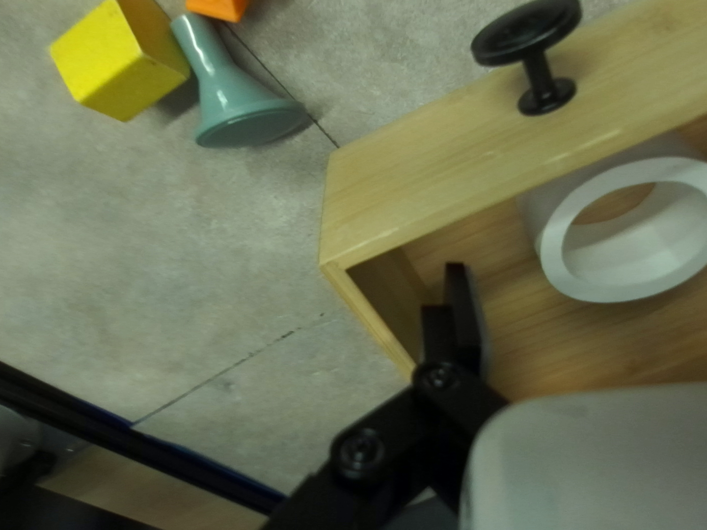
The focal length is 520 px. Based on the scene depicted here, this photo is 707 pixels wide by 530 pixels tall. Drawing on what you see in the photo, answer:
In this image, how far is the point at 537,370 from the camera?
27.6 cm

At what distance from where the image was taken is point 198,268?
1.152 feet

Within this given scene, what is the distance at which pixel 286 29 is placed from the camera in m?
0.252

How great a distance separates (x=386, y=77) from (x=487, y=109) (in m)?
0.115

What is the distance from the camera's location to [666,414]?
0.240 ft

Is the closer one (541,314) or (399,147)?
(399,147)

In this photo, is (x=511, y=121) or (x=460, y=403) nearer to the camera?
(x=460, y=403)

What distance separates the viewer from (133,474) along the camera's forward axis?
529 mm

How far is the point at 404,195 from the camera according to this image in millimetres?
152

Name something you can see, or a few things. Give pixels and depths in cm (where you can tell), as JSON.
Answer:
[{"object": "ring", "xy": [650, 280]}, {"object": "open drawer", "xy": [448, 182], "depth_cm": 14.5}, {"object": "knob", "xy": [528, 37], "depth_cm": 13.1}]

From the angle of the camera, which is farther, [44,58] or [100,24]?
[44,58]

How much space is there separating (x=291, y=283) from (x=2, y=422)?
262mm

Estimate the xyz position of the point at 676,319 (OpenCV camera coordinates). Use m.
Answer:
(0.163, 0.027, 0.252)

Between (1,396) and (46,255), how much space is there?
0.539ft

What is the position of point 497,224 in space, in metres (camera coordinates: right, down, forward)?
(0.060, -0.017, 0.217)

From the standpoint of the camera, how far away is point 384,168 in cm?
17.1

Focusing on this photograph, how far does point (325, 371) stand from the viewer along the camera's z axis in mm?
427

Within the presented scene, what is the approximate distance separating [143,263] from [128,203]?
46mm
